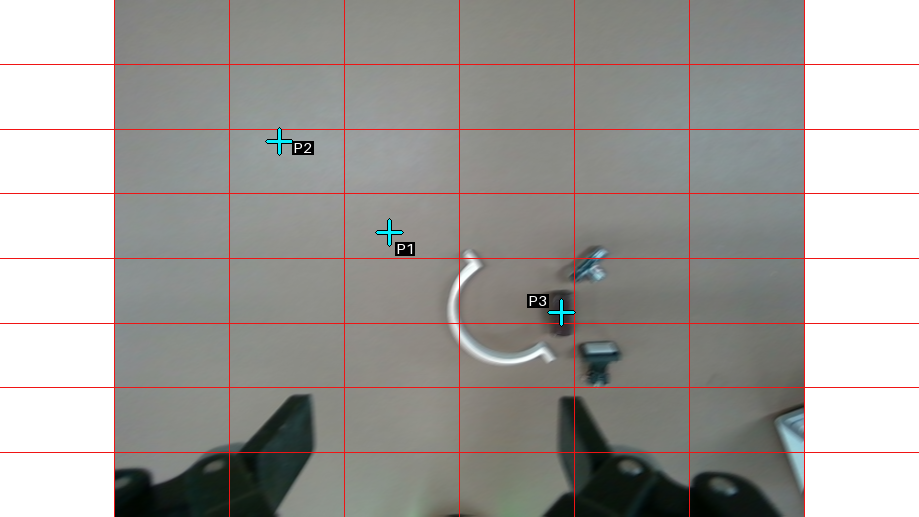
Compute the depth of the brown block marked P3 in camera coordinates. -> The brown block marked P3 sits about 22.9 inches away.
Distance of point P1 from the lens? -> 23.5 inches.
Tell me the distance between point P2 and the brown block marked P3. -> Best guess: 18.1 inches.
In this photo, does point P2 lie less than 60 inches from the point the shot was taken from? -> Yep
